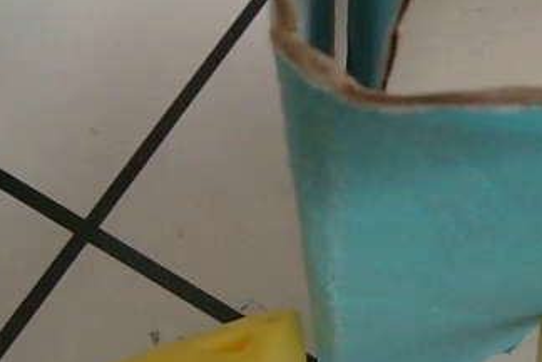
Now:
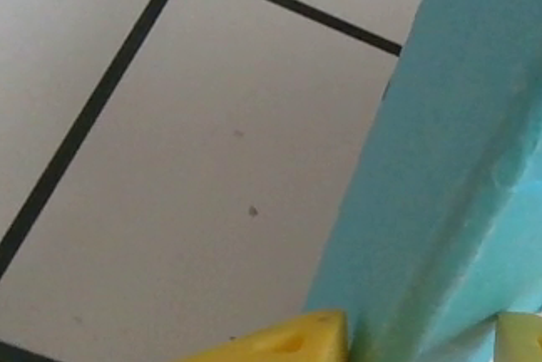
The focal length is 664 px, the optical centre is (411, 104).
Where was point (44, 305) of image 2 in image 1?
[156, 217]
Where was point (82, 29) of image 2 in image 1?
out of view
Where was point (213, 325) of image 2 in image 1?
[292, 259]
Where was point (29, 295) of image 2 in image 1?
[146, 207]
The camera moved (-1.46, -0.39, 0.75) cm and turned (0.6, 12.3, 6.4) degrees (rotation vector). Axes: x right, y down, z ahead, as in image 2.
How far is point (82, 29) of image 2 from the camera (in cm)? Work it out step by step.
Same point in image 1: out of view, so can't triangulate
Depth by eye ~ 15.8 cm
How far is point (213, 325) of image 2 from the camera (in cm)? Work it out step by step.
Same point in image 1: (292, 259)
Lens distortion: small
With the camera's turn undone = (292, 259) rotated by (-0.6, -12.3, -6.4) degrees = (157, 298)
Disparity in x = 157 - 213 = -56 px
Pixels from centre = 157 - 411 = -254 px
Depth = (focal length * move right - pixels from centre * move ahead) / disparity = (664 * (-1.46) - (-254) * 0.75) / (-56) = (-969.44 - (-190.5)) / (-56) = -778.94 / (-56) = 13.9 cm
